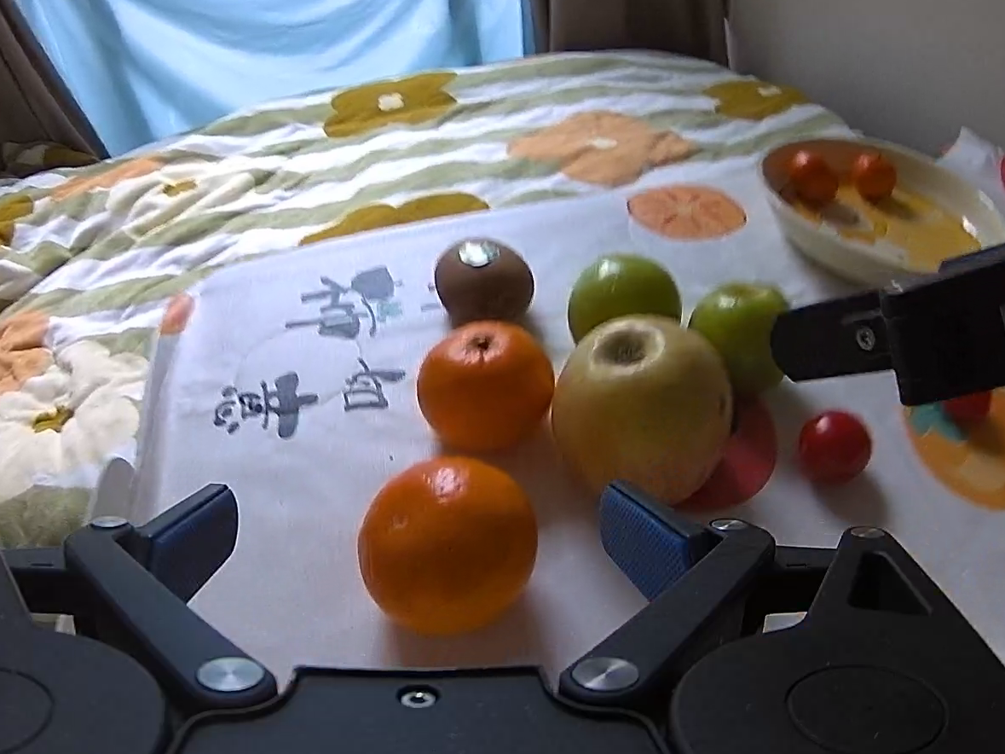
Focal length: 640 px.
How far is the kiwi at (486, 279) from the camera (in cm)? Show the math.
Actual size ≈ 5.0 cm
Endpoints: (435, 284), (533, 276)
Size in pixels = √((533 − 435)² + (284 − 276)²) = 98 px
Depth = focal length × actual size / size in pixels = 640 × 5.0 / 98 = 32.7 cm
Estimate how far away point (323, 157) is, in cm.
107.2
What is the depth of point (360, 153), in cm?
104.5
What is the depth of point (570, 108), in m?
1.06
